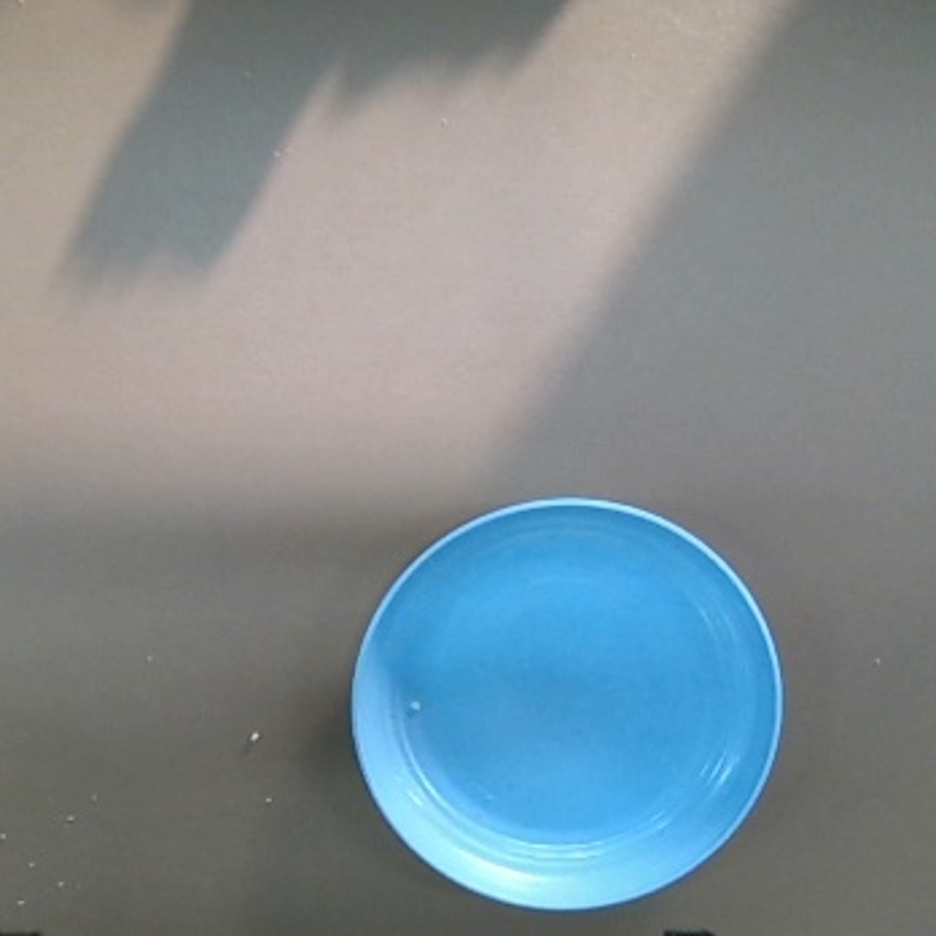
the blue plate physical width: 198 millimeters
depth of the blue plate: 500 millimeters
